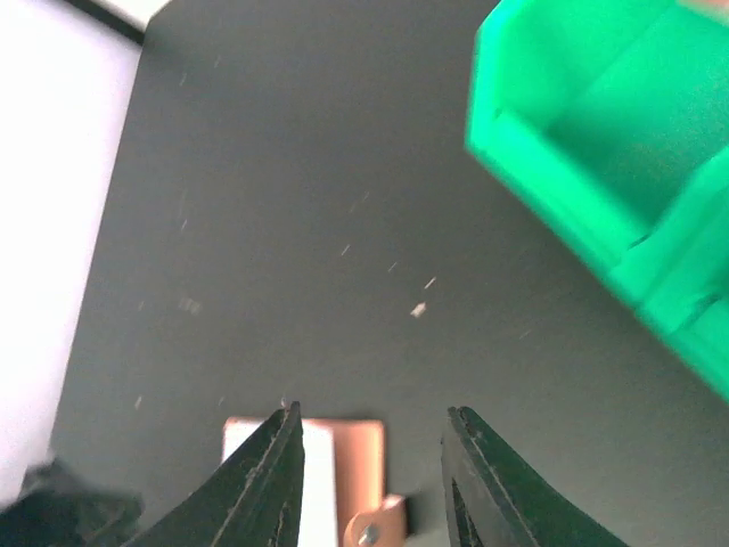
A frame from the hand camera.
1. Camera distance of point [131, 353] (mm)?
That's 519 mm.
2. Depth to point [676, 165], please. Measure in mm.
About 199 mm.
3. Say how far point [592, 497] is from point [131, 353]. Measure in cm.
About 49.3 cm.
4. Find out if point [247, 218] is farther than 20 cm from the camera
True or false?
True.
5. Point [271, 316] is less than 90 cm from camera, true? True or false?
True.
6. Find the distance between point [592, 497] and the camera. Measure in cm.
That's 19.4 cm.
